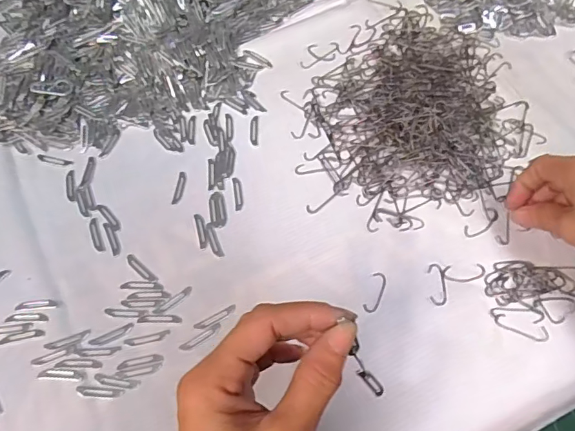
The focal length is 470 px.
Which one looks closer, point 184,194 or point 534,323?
point 534,323

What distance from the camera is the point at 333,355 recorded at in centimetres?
21.2

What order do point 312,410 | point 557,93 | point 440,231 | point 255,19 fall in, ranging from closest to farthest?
point 312,410
point 440,231
point 557,93
point 255,19

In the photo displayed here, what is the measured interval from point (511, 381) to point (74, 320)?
0.33m

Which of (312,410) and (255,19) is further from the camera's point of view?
(255,19)

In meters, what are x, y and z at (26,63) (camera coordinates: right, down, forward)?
(-0.248, -0.145, 0.451)

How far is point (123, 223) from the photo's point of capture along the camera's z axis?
0.41m

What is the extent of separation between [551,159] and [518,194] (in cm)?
3.8

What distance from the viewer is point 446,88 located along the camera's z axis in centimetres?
44.0

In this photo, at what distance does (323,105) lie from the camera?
447mm

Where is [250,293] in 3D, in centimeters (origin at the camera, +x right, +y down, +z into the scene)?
(-3.0, 6.2, 37.7)

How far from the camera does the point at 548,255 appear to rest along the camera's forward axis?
0.38m

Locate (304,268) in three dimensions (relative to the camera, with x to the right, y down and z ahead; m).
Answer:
(0.014, 0.043, 0.383)

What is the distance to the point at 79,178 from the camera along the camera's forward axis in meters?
0.42

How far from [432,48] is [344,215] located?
19.7 centimetres

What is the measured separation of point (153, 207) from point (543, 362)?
33.0 centimetres

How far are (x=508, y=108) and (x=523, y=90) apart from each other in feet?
0.09

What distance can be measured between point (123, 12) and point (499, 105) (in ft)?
1.21

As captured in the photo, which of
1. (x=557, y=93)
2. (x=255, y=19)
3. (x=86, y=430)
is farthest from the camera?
(x=255, y=19)

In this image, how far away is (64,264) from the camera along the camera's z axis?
15.52 inches

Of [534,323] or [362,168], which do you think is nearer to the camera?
[534,323]

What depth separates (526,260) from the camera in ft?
1.24

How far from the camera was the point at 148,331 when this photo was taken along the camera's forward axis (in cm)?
37.1
